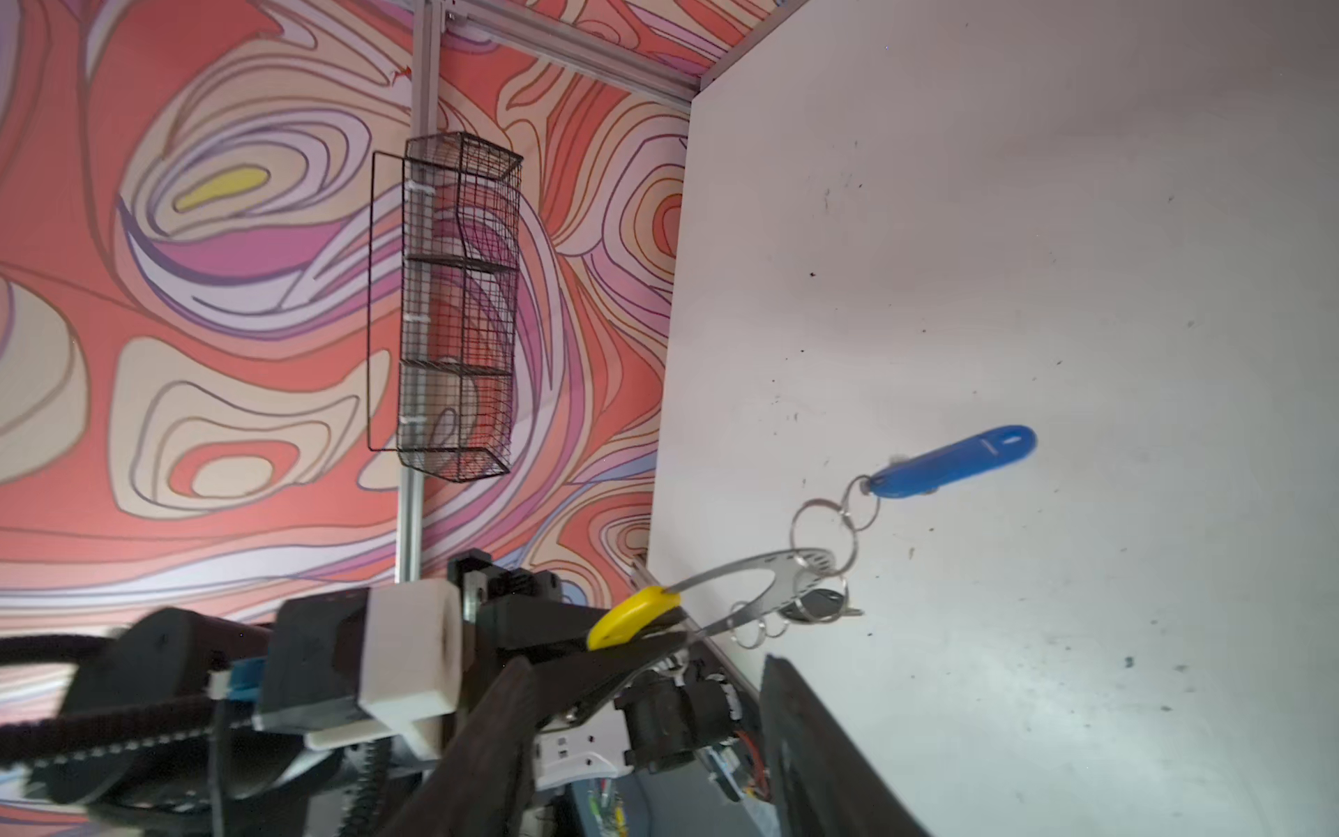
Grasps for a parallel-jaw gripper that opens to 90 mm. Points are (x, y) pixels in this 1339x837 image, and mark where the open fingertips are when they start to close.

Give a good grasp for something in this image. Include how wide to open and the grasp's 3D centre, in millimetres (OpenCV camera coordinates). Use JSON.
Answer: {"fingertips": [[923, 443], [946, 508]], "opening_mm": 45, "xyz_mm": [207, 38, 330]}

